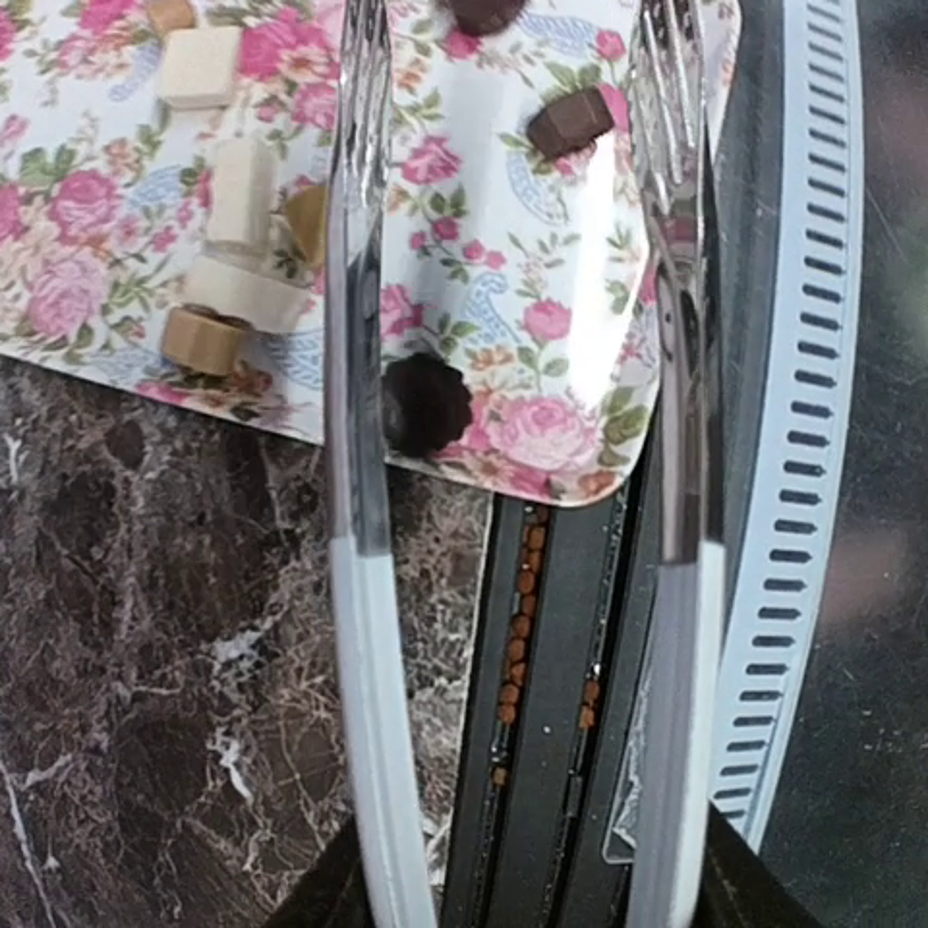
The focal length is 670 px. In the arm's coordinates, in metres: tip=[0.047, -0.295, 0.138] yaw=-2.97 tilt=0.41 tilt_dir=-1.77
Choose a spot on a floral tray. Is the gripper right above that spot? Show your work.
Floral tray: pixel (60, 182)
Going straight down, the gripper lands at: (473, 613)
Error right in the image: about -0.150 m
Error up in the image: about 0.157 m
Image right, in the arm's axes = (cos(yaw), sin(yaw)) = (cos(-2.97), sin(-2.97)) = (-0.985, -0.171)
Image up, in the arm's axes = (-sin(yaw), cos(yaw)) = (0.171, -0.985)
Move = error right * image right + error up * image up = -0.150 * (-0.985, -0.171) + 0.157 * (0.171, -0.985) = (0.175, -0.129) m
New position = tip + move = (0.047, -0.295) + (0.175, -0.129) = (0.222, -0.424) m
Length of the move = sqrt(0.175^2 + (-0.129)^2) = 0.217 m
Lined up (within 0.02 m)? 0.217 >= 0.02, so no
